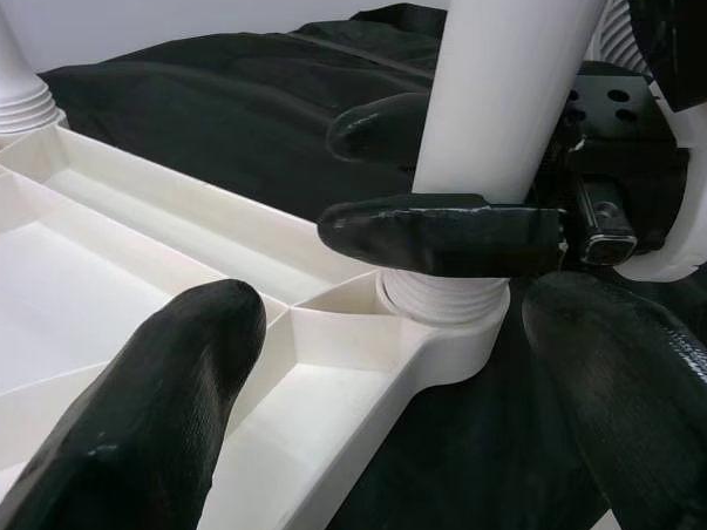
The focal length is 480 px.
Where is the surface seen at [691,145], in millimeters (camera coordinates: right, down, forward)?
(92, -32, 129)

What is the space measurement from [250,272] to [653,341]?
7.96 inches

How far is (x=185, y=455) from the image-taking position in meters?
0.064

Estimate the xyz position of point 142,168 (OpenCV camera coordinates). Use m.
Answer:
(-0.124, -0.057, 0.279)

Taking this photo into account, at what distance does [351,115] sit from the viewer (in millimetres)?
184

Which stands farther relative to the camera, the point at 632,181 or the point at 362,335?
the point at 362,335

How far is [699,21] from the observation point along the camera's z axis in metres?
0.098

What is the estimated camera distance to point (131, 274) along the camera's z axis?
0.245 meters

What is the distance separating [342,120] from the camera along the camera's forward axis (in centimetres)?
18.5

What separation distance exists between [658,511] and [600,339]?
0.024 m

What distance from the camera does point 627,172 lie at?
132 millimetres

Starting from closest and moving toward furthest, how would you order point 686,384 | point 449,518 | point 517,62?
point 686,384 → point 517,62 → point 449,518

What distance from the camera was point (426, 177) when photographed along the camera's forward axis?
0.149 m

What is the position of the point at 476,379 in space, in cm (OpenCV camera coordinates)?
(5.5, 5.1, 21.3)

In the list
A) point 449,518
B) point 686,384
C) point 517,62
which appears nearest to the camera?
point 686,384

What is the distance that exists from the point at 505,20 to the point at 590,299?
72 millimetres

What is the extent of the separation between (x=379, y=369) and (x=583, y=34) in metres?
0.137

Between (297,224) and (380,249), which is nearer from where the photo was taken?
(380,249)

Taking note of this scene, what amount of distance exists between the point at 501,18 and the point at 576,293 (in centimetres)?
7.1

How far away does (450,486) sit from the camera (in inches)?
7.04

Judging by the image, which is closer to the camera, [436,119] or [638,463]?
[638,463]

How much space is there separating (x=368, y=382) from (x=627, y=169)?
0.394ft

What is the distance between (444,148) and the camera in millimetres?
138
